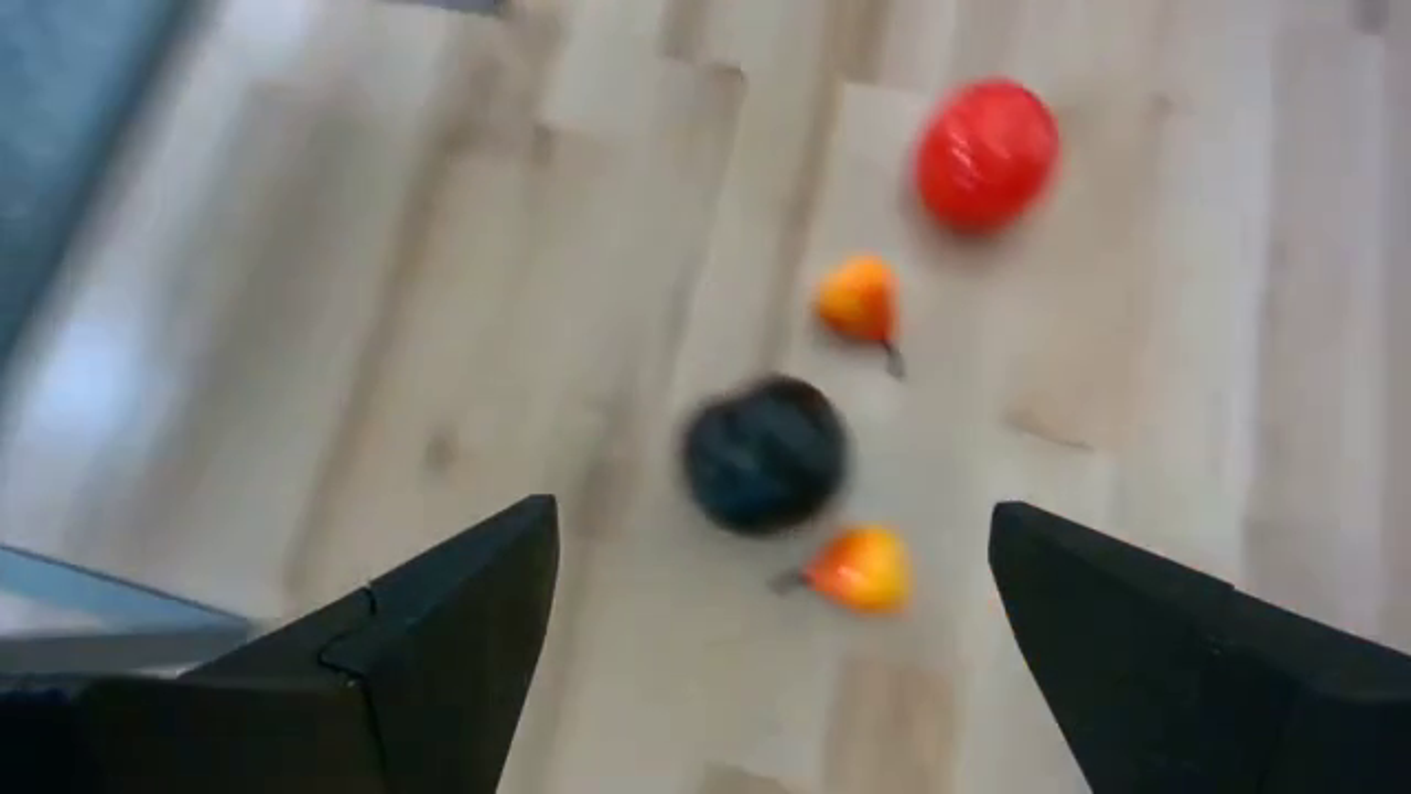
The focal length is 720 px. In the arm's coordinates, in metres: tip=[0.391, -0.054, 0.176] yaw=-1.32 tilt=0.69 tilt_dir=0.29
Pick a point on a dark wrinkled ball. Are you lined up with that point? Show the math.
Dark wrinkled ball: pixel (766, 437)
Going straight down, the gripper lands at: (757, 602)
Error right in the image ≈ 0.002 m
Error up in the image ≈ 0.046 m
Image right, in the arm's axes = (cos(yaw), sin(yaw)) = (cos(-1.32), sin(-1.32)) = (0.248, -0.969)
Image up, in the arm's axes = (-sin(yaw), cos(yaw)) = (0.969, 0.248)
Move = error right × image right + error up × image up = 0.002 × (0.248, -0.969) + 0.046 × (0.969, 0.248) = (0.045, 0.009) m
New position = tip + move = (0.391, -0.054) + (0.045, 0.009) = (0.436, -0.045) m
Length of the move = √(0.045² + 0.009²) = 0.046 m
Lined up (within 0.02 m)? 0.046 ≥ 0.02, so no
